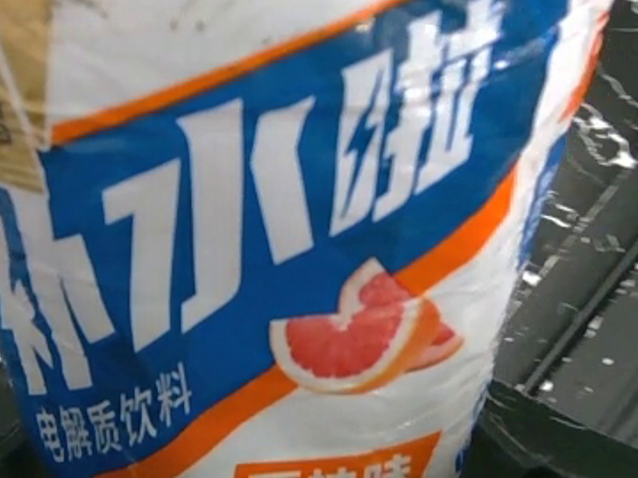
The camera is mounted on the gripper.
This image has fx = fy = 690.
What distance is the spot at pixel x=84, y=339 from the camera at?
[A] 13 millimeters
[B] 62 millimeters
[C] 6 millimeters
[D] 28 millimeters
Answer: B
Less than 1000 millimeters from the camera: is that where the spot at pixel x=610, y=57 is?
[A] Yes
[B] No
Answer: A
The spot at pixel x=612, y=121: less than 200 millimeters from camera?
[A] Yes
[B] No
Answer: B
